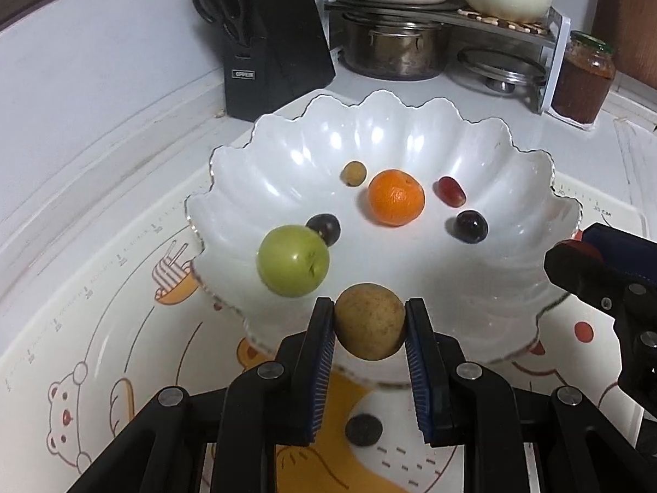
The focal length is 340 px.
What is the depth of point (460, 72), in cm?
58.3
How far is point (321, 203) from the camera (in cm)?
30.3
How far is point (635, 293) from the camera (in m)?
0.085
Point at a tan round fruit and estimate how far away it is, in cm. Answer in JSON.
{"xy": [368, 311], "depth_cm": 10.9}
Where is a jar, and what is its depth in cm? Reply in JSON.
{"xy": [586, 74], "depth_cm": 40.2}
